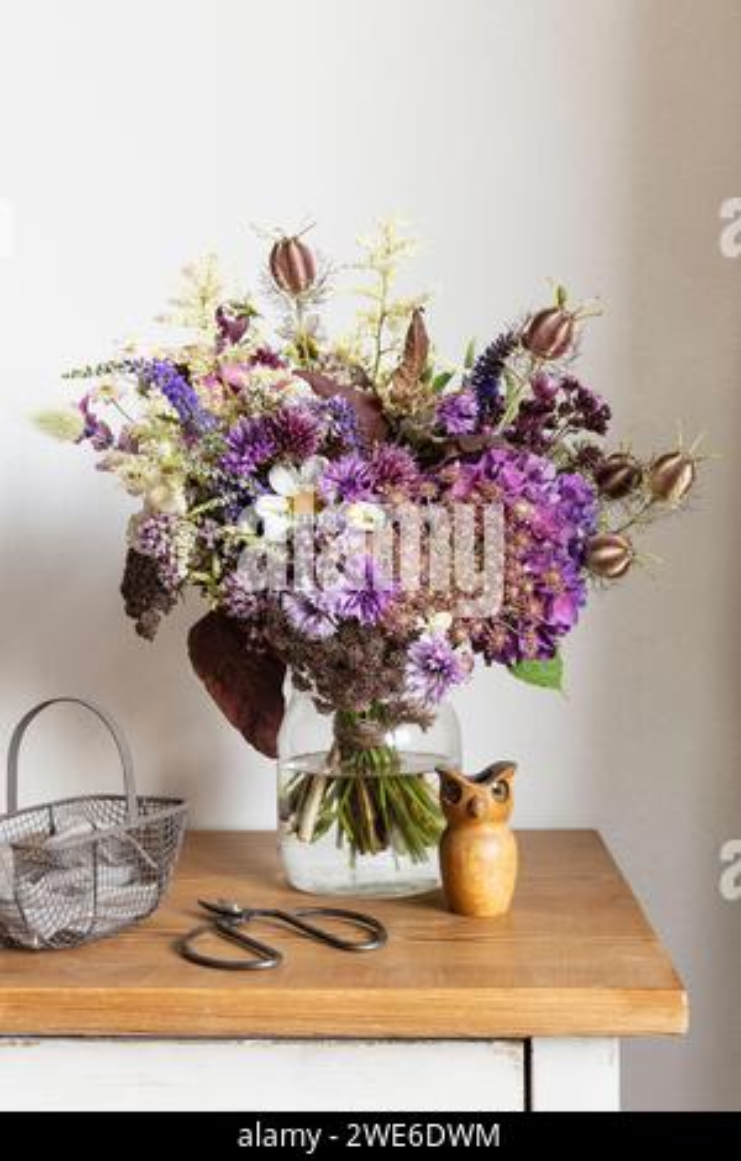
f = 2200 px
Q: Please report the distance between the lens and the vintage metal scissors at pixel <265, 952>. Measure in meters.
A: Depth: 1.389 m.
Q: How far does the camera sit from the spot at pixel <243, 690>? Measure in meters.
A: It's roughly 1.514 m from the lens.
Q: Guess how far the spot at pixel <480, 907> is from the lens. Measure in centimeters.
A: That's 146.6 cm.
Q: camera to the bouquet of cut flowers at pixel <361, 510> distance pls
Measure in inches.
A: 54.2 in, roughly.
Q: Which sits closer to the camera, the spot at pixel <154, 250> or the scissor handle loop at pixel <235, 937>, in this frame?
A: The scissor handle loop at pixel <235, 937> sits closer.
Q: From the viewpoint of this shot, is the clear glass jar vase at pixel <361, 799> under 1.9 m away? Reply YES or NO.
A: YES.
